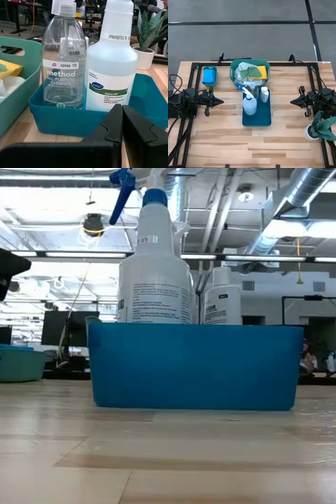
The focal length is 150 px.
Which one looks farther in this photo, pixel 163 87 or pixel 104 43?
pixel 163 87

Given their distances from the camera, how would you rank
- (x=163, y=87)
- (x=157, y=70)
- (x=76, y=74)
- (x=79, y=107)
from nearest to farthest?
(x=76, y=74) → (x=79, y=107) → (x=163, y=87) → (x=157, y=70)

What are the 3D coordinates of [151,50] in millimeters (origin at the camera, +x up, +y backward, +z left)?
(144, -615, -290)

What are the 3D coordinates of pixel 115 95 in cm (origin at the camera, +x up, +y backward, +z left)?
(-1.9, -23.7, -5.1)

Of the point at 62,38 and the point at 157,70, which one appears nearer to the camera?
the point at 62,38

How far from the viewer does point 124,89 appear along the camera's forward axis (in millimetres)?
236

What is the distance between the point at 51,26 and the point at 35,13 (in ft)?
16.58

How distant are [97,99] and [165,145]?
208mm

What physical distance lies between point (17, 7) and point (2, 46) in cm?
492.6

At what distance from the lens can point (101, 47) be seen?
22.2 centimetres

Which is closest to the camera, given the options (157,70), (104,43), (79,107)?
(104,43)

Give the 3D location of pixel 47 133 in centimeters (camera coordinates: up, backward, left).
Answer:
(-9.2, -29.2, 6.5)

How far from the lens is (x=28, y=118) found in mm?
330

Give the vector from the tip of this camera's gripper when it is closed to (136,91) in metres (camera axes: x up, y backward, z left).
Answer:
(0.000, -0.310, -0.122)

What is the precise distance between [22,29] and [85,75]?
206.99 inches

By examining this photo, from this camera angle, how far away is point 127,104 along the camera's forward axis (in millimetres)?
262

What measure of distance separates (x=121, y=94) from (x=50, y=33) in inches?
5.71

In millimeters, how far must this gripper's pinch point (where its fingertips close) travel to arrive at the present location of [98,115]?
143

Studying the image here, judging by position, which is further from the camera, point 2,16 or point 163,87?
point 2,16

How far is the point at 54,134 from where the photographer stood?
29.1cm

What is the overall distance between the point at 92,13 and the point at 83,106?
359 mm

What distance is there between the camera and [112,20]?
0.20 m

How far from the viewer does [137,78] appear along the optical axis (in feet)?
1.32

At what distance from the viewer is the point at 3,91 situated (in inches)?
12.62

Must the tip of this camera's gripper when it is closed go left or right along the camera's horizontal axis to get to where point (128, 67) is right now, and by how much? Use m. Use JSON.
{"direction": "right", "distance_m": 0.037}

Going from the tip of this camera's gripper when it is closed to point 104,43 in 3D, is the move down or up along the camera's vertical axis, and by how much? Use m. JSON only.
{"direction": "up", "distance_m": 0.080}

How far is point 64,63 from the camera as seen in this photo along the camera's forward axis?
0.25m
